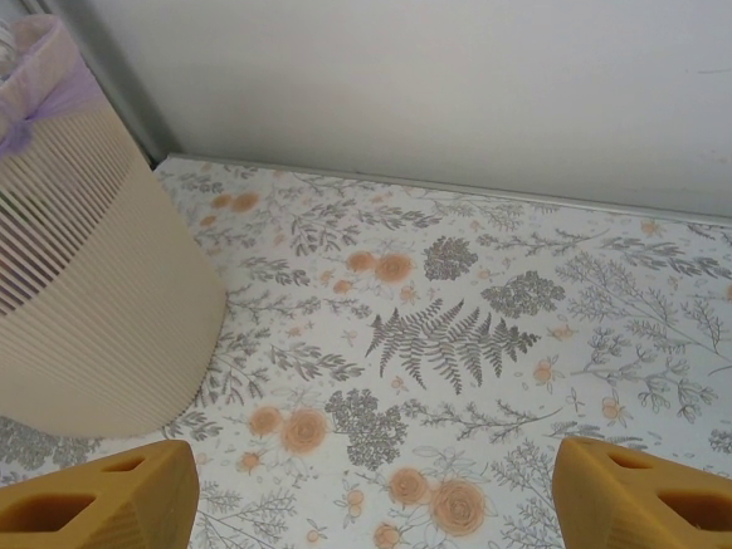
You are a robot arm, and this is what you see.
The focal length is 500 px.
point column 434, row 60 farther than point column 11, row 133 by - 8.6 inches.
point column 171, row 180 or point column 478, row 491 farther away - Point column 171, row 180.
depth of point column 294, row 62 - 24.6 inches.
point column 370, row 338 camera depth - 19.0 inches.
